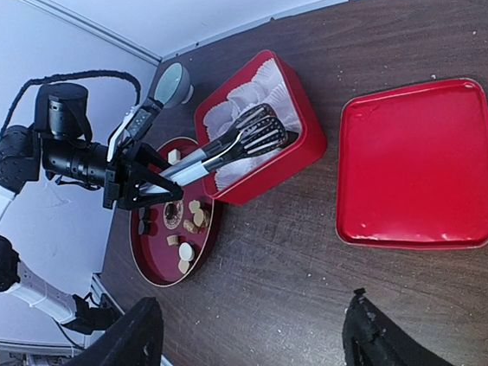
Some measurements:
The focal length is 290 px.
- Does a leftward nudge carry the red lid away from the centre or toward the centre of the image?
= toward the centre
- Splitting the image down the middle, would the right piece hold less or more of the red lid than the left piece?
= more
